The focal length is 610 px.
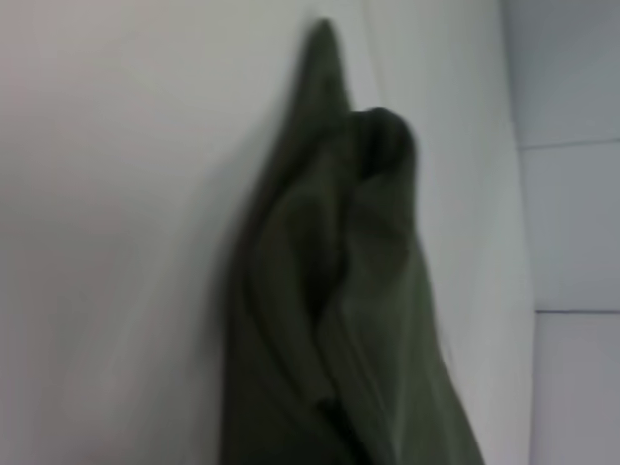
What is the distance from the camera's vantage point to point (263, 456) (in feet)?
0.607

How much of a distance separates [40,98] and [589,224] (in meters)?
1.087

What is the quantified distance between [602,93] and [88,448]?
3.087 ft

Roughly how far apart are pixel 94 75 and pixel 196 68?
0.044m

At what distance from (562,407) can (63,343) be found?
3.644ft

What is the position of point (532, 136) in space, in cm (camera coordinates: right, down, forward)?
(35.5, -15.3, 98.4)

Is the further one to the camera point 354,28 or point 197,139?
point 354,28

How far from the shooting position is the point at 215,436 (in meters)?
0.185

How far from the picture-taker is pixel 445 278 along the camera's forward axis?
0.486 m

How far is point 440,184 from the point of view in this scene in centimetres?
48.2

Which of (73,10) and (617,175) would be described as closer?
(73,10)

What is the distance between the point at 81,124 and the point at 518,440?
0.899 m

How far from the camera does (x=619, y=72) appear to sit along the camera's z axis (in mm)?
881

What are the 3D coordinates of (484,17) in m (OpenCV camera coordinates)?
(0.199, -0.246, 0.706)

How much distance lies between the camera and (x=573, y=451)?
3.349 ft

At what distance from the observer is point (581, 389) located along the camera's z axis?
3.604ft

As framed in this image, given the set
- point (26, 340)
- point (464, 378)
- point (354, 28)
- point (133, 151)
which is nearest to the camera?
point (26, 340)

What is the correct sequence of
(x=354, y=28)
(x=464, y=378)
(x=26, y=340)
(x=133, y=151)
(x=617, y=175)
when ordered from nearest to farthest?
1. (x=26, y=340)
2. (x=133, y=151)
3. (x=354, y=28)
4. (x=464, y=378)
5. (x=617, y=175)

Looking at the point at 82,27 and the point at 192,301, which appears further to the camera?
the point at 192,301

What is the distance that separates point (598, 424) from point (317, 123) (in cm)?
100.4

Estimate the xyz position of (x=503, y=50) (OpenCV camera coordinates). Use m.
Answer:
(0.268, -0.253, 0.857)

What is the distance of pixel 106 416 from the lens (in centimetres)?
14.5

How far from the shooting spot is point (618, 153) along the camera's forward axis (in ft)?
3.178
